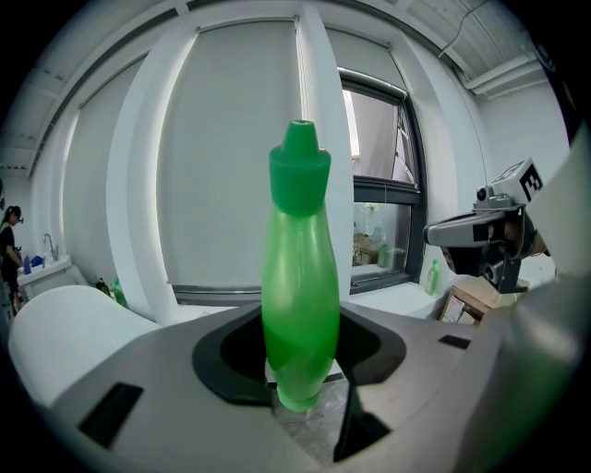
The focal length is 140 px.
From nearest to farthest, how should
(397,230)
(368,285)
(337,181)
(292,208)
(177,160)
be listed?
(292,208)
(337,181)
(177,160)
(368,285)
(397,230)

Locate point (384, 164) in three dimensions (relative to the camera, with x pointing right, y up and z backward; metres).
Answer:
(0.721, 0.574, -0.955)

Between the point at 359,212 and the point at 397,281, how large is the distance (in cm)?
56.9

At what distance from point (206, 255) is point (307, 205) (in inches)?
25.84

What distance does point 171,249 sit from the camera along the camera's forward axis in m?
0.545

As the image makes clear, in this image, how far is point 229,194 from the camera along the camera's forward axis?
1.789 feet

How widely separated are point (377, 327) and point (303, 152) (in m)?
0.102

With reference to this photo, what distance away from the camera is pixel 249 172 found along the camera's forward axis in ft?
1.777

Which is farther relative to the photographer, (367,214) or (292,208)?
(367,214)

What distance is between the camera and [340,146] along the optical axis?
400mm

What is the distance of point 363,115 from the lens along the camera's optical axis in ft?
3.264

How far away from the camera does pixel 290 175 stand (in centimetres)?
6.5

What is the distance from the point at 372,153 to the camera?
41.34 inches

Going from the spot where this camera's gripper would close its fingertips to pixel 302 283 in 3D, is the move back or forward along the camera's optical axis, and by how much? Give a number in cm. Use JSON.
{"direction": "back", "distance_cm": 3.0}

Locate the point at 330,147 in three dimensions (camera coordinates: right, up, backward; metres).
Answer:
(0.109, 0.284, -0.400)

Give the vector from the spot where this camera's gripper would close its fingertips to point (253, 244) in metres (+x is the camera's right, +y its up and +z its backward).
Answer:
(-0.193, 0.013, -0.476)

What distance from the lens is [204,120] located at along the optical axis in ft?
1.559

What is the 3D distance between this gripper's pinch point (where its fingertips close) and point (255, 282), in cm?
56.1

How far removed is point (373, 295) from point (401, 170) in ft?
2.966

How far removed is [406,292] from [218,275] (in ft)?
3.612

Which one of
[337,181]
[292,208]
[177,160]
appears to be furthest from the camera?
[177,160]

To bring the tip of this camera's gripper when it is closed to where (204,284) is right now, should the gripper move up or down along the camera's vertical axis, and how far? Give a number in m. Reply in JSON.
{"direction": "down", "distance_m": 0.185}

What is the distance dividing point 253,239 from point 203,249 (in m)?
0.243

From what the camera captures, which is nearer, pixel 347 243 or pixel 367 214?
pixel 347 243

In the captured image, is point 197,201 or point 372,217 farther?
point 372,217

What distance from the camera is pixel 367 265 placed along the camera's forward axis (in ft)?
3.566

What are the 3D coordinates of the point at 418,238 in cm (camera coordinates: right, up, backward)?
(84.1, -2.6, -77.5)
